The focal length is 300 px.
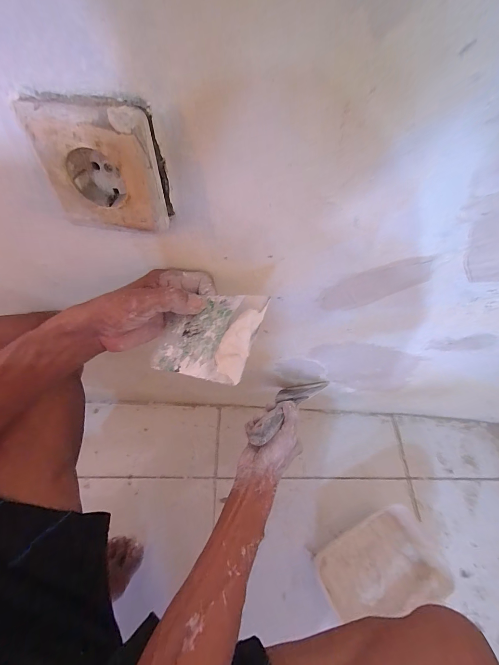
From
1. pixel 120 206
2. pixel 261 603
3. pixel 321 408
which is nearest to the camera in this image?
pixel 120 206

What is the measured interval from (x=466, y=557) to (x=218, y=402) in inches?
21.59

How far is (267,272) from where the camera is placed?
0.29 m

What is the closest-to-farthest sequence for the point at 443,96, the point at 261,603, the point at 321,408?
1. the point at 443,96
2. the point at 261,603
3. the point at 321,408

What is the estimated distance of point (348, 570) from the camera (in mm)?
522

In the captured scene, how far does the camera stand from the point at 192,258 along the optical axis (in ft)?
0.93

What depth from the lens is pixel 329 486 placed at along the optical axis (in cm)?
60.3

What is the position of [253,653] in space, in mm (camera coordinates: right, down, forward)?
(4, 349, 320)

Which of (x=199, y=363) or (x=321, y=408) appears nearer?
(x=199, y=363)

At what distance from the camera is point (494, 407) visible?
23.55 inches

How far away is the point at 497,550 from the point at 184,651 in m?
0.60

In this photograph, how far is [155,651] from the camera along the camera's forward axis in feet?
0.85

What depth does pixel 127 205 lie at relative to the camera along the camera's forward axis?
210 millimetres

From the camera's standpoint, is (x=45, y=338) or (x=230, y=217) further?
(x=45, y=338)

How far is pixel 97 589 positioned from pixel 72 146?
47.5cm

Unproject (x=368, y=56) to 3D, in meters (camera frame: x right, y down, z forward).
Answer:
(0.060, -0.140, 0.149)

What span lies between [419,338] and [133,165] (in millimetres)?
373

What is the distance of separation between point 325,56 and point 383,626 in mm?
464

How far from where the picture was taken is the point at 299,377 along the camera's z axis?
521mm

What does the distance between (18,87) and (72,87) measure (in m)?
0.03

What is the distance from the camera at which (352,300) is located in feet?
1.06

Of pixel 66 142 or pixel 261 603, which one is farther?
pixel 261 603

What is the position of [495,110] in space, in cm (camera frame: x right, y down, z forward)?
(14.0, -12.6, 16.8)
